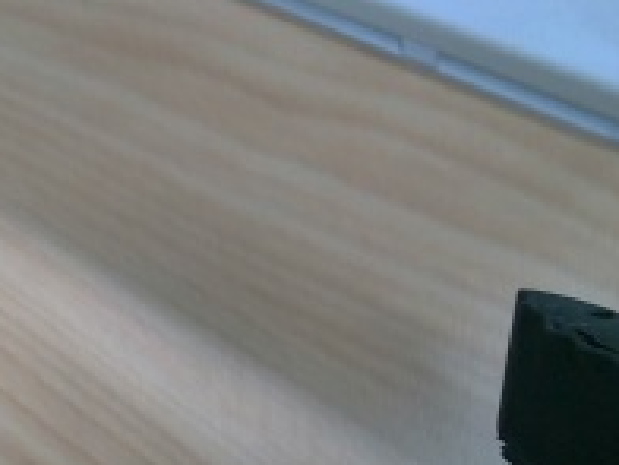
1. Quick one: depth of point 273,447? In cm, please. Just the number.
13.3
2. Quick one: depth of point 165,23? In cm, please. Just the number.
19.8
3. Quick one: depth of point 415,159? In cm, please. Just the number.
17.8
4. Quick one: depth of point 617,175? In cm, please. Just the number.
18.0
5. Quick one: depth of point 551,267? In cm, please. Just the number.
16.4
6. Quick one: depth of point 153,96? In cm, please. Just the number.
18.2
